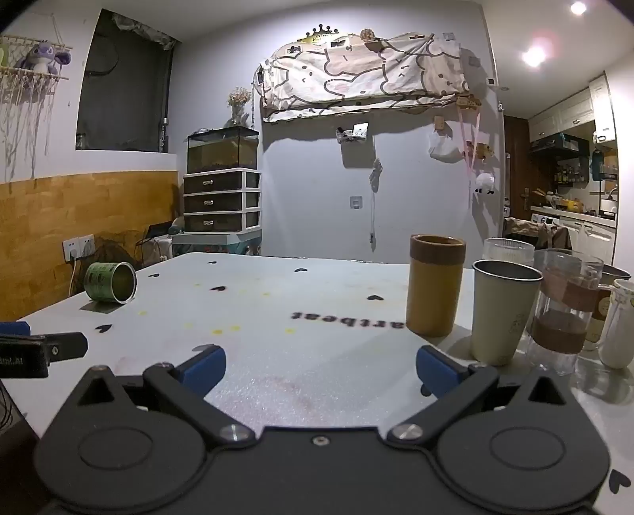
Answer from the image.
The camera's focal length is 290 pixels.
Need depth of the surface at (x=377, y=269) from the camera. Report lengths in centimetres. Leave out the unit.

64

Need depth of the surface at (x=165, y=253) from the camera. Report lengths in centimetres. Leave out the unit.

120

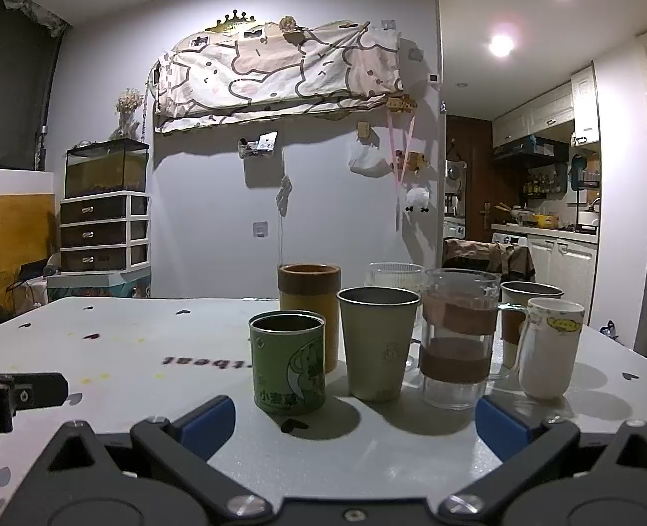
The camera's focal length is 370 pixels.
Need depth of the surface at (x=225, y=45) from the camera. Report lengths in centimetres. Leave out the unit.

125

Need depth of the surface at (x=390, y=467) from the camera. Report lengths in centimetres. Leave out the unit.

24

